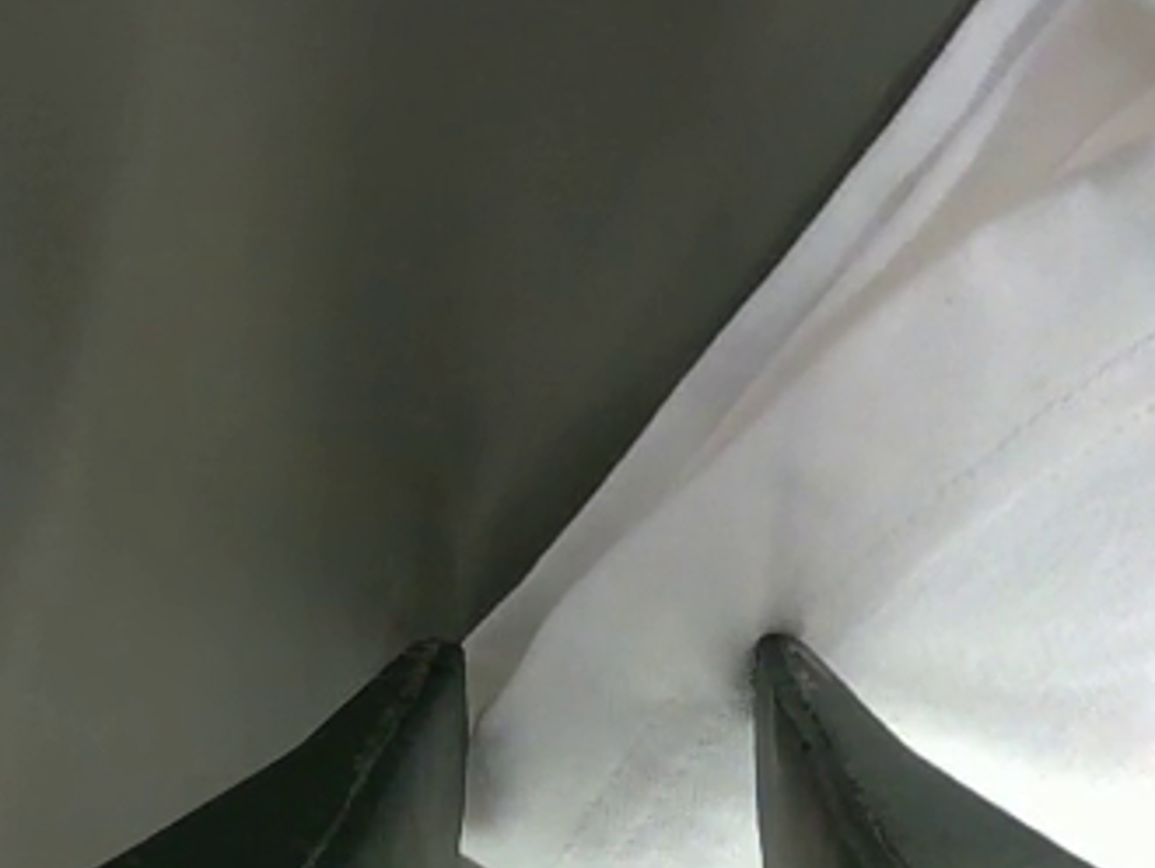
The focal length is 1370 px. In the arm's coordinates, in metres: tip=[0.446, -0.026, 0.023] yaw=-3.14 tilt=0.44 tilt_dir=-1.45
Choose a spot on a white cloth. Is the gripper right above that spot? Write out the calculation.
White cloth: pixel (1111, 432)
Going straight down, the gripper lands at: (605, 657)
Gap right in the image ≈ 0.051 m
Gap up in the image ≈ 0.029 m
Image right, in the arm's axes = (cos(yaw), sin(yaw)) = (cos(-3.14), sin(-3.14)) = (-1.000, -0.002)
Image up, in the arm's axes = (-sin(yaw), cos(yaw)) = (0.002, -1.000)
Move = gap right · image right + gap up · image up = 0.051 · (-1.000, -0.002) + 0.029 · (0.002, -1.000) = (-0.051, -0.029) m
Target = tip + move = (0.446, -0.026) + (-0.051, -0.029) = (0.395, -0.055) m
Distance to move = √((-0.051)² + (-0.029)²) = 0.059 m
Lined up (within 0.02 m)? 0.059 ≥ 0.02, so no
